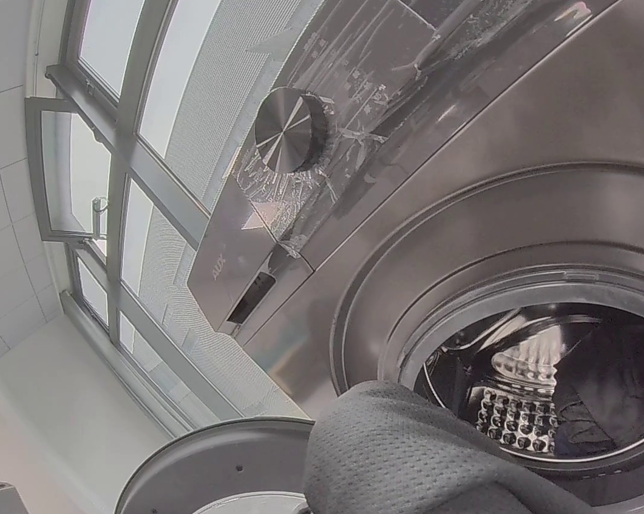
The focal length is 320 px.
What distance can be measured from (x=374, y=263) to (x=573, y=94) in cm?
17.2

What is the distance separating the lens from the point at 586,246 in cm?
16.1

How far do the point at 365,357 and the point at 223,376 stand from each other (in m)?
2.309

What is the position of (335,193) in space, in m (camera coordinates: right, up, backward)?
(0.009, 0.045, -0.228)

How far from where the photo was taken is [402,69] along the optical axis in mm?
168

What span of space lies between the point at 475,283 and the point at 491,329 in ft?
1.238

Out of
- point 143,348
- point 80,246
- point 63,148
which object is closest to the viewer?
point 63,148

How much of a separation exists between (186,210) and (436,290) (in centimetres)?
144.7

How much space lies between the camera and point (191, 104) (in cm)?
131.5

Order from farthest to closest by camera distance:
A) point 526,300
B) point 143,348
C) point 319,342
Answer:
point 143,348, point 319,342, point 526,300

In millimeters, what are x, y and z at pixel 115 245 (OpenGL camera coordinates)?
(-1534, 155, -2145)

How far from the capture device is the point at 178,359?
95.88 inches

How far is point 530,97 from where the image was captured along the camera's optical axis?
143mm

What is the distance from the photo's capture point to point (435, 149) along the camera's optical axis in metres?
0.182

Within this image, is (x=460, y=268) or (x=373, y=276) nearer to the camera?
(x=460, y=268)

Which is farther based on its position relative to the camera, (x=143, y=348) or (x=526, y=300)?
(x=143, y=348)

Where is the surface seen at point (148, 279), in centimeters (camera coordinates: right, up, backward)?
(-129.2, -12.1, -219.4)

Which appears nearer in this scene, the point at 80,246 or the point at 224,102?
the point at 224,102

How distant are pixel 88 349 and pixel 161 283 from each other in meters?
2.390

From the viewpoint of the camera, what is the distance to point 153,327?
2454 millimetres

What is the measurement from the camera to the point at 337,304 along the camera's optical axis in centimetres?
28.3

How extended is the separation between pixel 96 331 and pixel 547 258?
175.19 inches

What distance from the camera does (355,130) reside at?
198 millimetres
